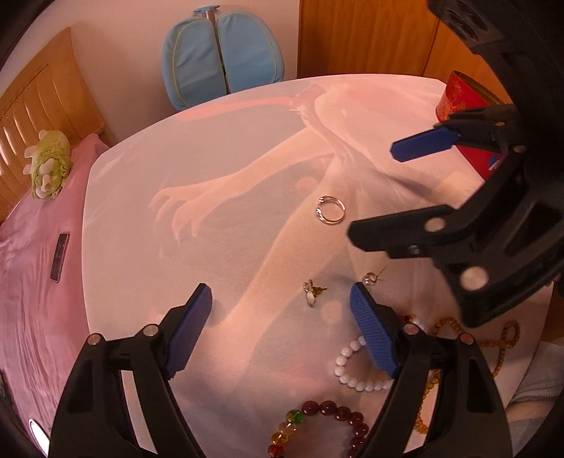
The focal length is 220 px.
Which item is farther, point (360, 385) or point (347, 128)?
point (347, 128)

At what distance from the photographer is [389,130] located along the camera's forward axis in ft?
0.673

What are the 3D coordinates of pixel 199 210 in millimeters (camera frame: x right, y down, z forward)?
(-61, -16, 156)

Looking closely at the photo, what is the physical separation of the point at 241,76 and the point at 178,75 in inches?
9.10

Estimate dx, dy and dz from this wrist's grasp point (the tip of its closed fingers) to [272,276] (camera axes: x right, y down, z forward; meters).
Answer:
(-0.004, -0.007, 0.002)

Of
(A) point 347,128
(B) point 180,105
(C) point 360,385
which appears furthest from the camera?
(B) point 180,105

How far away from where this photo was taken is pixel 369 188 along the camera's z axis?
16.4 centimetres

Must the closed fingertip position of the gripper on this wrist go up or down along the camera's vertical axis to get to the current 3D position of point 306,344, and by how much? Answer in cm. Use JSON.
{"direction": "down", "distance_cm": 3.1}

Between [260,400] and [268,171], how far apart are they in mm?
165

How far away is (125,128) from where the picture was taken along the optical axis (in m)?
0.803

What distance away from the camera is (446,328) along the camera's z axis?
0.354ft

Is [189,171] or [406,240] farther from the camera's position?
[189,171]

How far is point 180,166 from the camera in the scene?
0.585 feet

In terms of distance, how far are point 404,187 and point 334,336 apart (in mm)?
137

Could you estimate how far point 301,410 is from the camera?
0.089 metres

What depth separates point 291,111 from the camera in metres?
0.215

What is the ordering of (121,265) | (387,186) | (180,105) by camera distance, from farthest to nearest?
(180,105) > (387,186) > (121,265)

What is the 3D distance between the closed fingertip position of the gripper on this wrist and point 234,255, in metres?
0.036

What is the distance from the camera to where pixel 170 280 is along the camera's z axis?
0.130 meters

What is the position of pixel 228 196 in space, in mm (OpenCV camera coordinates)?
(-39, -27, 161)

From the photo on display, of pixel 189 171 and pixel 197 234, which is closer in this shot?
pixel 197 234

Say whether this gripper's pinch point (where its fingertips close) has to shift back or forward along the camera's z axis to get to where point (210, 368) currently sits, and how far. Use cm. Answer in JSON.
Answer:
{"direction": "back", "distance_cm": 2.6}

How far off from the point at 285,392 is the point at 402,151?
189 mm

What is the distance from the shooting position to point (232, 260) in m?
0.137

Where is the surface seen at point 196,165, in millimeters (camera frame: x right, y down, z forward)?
(-75, -60, 178)

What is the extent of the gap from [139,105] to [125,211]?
3.291 feet

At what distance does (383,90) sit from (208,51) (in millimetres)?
613
